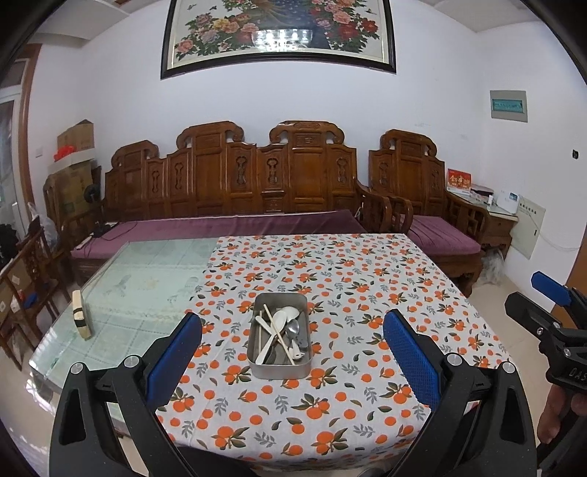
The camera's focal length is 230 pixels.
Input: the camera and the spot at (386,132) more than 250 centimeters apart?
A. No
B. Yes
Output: A
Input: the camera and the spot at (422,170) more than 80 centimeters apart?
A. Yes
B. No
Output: A
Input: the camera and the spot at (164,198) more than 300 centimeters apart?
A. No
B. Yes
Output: A
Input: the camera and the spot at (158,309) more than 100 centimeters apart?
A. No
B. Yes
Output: A
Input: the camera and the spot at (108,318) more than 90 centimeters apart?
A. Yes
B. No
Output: B
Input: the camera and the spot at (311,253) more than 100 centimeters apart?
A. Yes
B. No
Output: B
